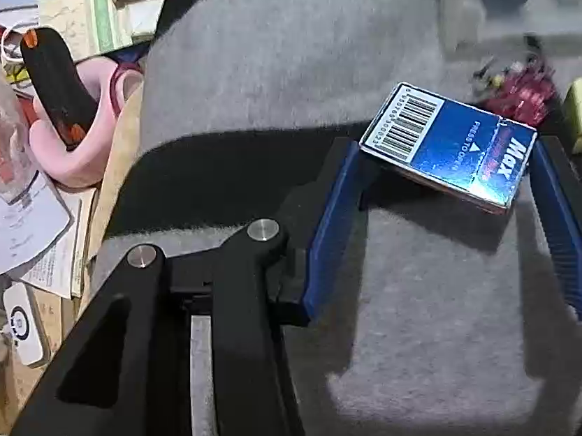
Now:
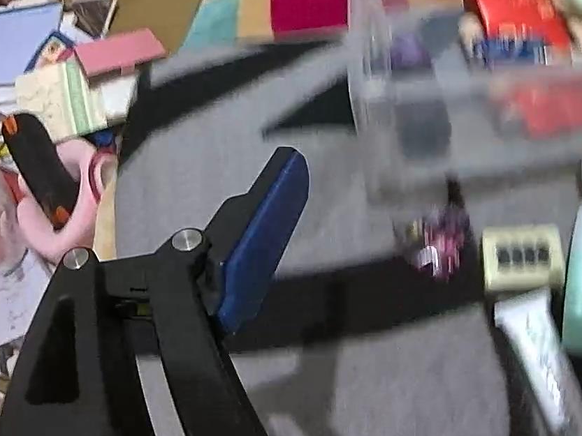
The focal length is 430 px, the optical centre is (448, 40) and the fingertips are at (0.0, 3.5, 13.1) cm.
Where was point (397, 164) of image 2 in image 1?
[478, 15]
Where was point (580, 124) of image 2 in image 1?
out of view
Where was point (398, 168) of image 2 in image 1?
[478, 20]
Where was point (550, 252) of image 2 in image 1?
out of view
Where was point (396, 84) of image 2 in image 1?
out of view
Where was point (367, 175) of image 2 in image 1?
[442, 30]
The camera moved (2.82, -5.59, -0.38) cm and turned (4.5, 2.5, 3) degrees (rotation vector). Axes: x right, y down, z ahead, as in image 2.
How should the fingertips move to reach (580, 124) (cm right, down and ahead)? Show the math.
Match in image 1: out of view, so can't triangulate
Estimated depth ≈ 19.6 cm
Right of the camera ≈ 6.3 cm
Down from the camera ≈ 4.0 cm
From the fingertips = (right, down, depth) - fingertips = (6.3, 4.0, 19.6) - (0.0, 3.5, 13.1) = (6.3, 0.5, 6.5) cm
Between the fingers? no
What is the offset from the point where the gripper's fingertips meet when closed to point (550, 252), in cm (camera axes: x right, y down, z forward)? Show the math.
Match in image 1: out of view, so can't triangulate
Estimated depth ≈ 16.0 cm
Right of the camera ≈ 4.2 cm
Down from the camera ≈ 8.8 cm
From the fingertips = (right, down, depth) - fingertips = (4.2, 8.8, 16.0) - (0.0, 3.5, 13.1) = (4.2, 5.3, 2.9) cm
Between the fingers? no
